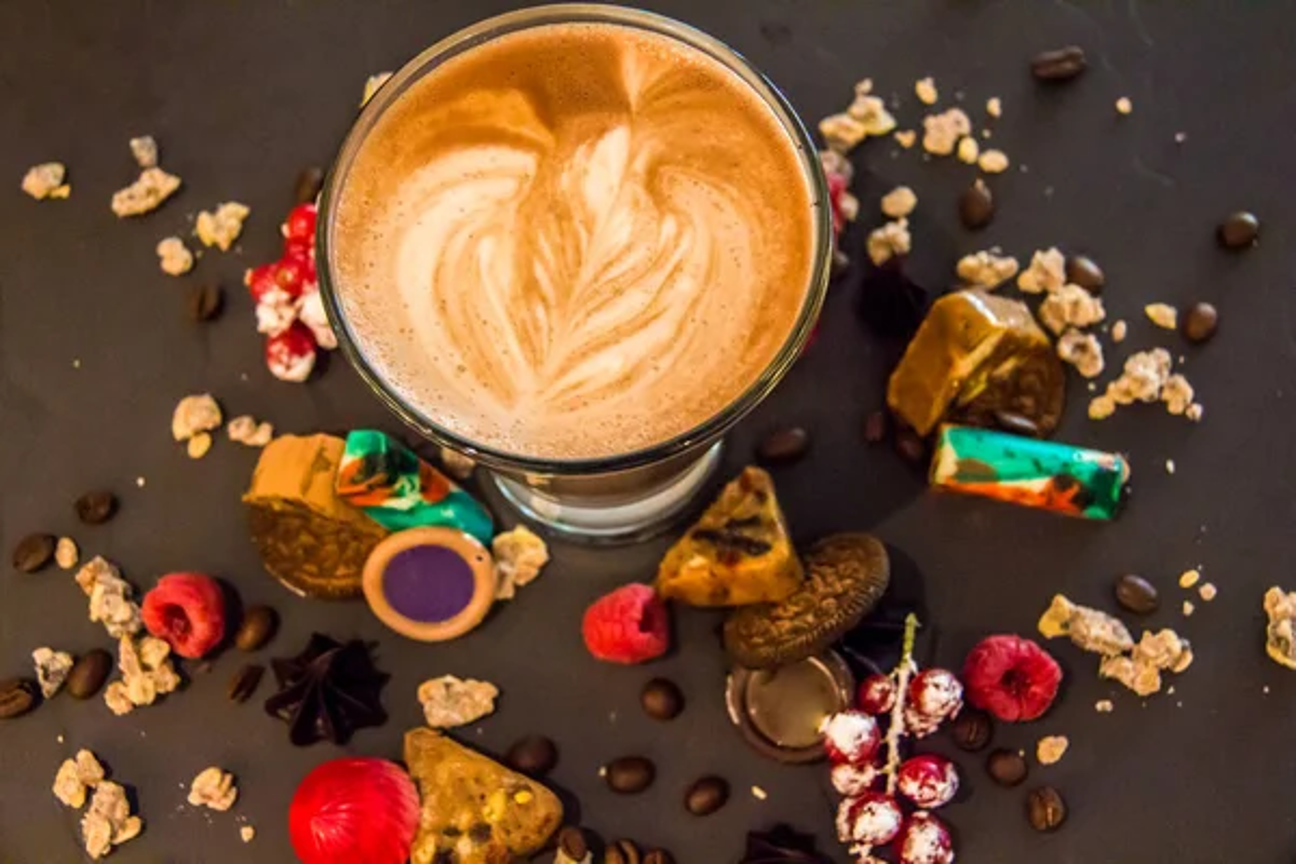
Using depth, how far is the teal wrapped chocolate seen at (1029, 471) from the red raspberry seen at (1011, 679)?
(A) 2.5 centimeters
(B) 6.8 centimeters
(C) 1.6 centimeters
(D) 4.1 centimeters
D
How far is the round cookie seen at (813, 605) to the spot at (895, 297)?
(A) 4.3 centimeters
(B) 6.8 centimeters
B
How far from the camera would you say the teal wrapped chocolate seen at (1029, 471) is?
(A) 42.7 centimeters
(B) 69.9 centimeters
A
